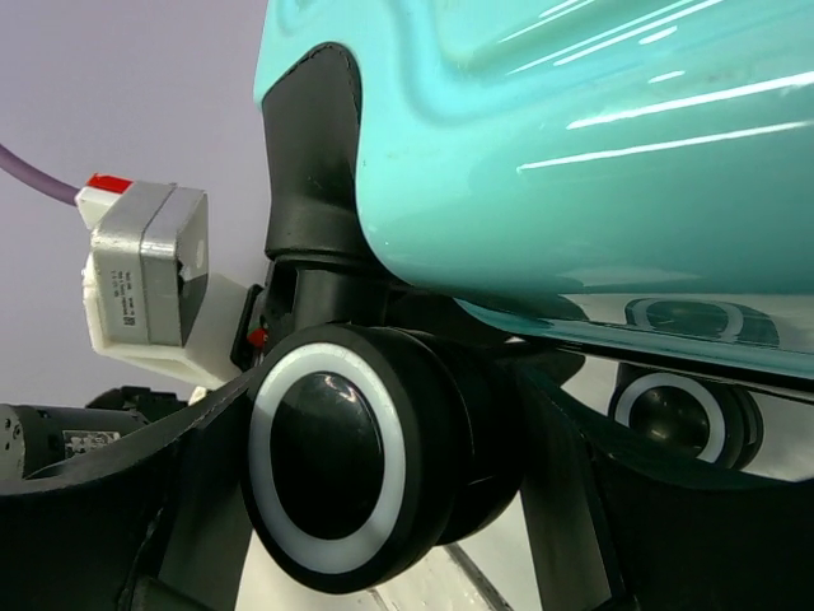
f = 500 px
To fit around the wheel, the fingers should spread 7 cm.
The distance from the camera to the wheel is 11 cm.
